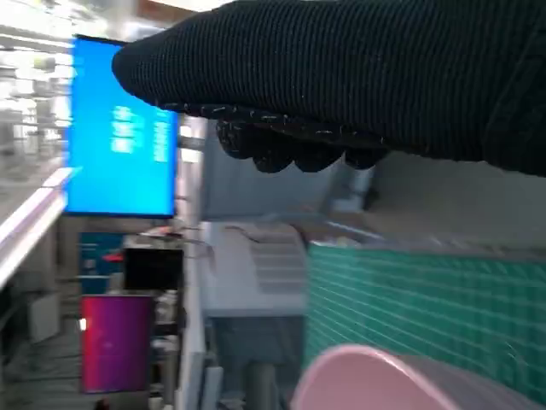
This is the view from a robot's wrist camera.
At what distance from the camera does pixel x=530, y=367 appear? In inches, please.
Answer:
7.8 inches
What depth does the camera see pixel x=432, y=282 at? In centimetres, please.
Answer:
28.1 centimetres
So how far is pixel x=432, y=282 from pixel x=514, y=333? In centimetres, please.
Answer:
7.5 centimetres
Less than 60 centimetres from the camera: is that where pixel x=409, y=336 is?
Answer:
yes
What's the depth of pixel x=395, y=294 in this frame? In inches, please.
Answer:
12.9 inches
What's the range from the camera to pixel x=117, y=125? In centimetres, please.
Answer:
78.9 centimetres
